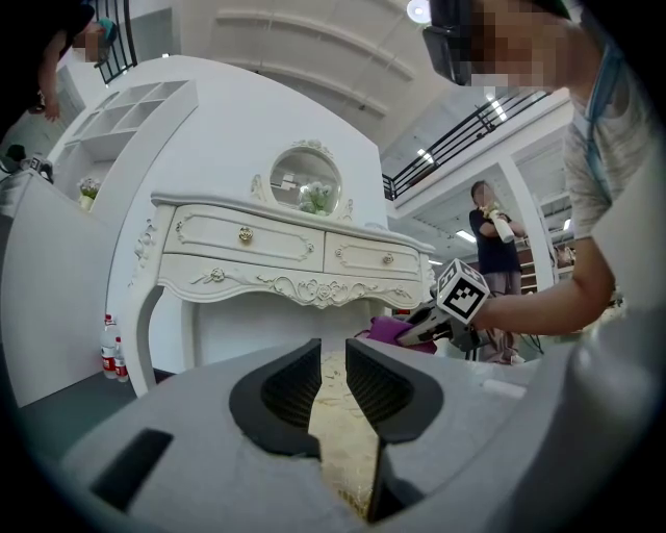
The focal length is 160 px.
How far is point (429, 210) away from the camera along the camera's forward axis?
2.98 meters

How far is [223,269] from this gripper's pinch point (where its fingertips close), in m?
0.31

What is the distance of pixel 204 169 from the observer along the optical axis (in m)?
0.65

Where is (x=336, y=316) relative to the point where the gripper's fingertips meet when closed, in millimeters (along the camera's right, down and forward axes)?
(15, 252, 754)

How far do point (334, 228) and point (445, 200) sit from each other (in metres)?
3.02

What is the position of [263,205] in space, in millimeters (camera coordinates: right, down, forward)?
(-167, -140, 351)

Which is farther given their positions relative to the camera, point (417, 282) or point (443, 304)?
point (417, 282)

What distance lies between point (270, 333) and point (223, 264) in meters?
0.53

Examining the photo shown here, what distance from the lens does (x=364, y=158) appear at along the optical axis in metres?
1.20

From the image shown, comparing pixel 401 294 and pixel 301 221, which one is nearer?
pixel 301 221

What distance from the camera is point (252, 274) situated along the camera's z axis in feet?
1.07

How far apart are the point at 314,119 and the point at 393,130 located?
3614mm

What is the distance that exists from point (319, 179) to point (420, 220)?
11.178 ft

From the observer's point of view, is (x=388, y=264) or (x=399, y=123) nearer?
(x=388, y=264)

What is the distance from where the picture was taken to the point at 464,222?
10.629 ft

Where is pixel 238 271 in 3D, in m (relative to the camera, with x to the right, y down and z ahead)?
(-0.204, 0.017, 0.313)

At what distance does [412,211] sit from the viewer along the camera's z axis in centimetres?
291.1

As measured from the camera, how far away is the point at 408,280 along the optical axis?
0.49m

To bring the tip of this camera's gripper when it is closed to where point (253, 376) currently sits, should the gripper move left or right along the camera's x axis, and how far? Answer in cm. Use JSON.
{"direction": "left", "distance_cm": 4.5}

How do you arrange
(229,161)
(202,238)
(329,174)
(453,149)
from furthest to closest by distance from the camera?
(453,149)
(329,174)
(229,161)
(202,238)

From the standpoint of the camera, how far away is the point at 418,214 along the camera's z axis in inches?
127.61

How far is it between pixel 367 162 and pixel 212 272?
139.6 cm

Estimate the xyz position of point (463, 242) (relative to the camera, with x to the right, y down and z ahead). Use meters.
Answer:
(4.227, -0.686, 4.197)

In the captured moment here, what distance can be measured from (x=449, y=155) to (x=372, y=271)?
11.253ft

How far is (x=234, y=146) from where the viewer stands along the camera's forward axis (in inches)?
28.94

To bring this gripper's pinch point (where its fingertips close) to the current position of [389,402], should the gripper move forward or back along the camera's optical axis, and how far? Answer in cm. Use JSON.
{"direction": "back", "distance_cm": 5.2}

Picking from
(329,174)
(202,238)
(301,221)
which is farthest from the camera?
(329,174)
